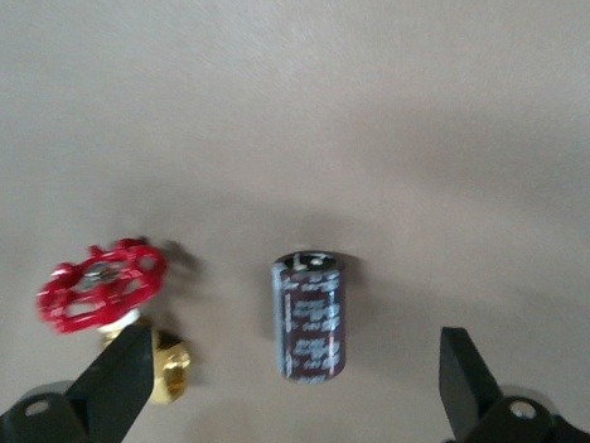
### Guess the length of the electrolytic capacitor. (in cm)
5.3 cm.

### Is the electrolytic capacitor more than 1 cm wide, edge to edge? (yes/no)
Yes.

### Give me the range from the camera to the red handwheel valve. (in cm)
19.0 cm.

